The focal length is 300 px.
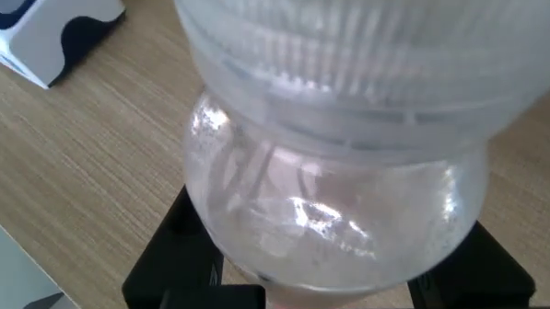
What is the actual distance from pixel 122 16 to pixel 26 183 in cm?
17.8

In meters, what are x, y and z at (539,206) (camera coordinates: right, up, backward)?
(0.196, -0.039, -0.221)

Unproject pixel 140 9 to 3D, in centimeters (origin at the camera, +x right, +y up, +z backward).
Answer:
(-13.6, 14.7, -30.6)

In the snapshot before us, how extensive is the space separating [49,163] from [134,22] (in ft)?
0.51

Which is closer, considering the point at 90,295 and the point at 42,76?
the point at 90,295

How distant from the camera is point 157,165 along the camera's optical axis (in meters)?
0.24

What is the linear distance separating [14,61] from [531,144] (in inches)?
16.50

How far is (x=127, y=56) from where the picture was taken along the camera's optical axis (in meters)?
0.28

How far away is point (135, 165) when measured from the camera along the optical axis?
0.24m

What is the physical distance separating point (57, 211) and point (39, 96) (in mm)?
113

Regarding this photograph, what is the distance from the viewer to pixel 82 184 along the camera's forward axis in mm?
235

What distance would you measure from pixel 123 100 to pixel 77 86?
0.156 feet

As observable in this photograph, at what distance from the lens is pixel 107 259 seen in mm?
213

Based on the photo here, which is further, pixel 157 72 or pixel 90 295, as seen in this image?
pixel 157 72

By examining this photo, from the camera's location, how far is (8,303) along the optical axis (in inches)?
27.99

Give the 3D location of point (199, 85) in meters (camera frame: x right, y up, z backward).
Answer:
(-0.067, 0.061, -0.267)

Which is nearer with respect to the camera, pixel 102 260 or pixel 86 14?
pixel 102 260

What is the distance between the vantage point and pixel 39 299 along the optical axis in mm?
699

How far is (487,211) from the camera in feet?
0.72

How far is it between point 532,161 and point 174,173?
28.0 centimetres

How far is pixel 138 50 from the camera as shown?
286 mm
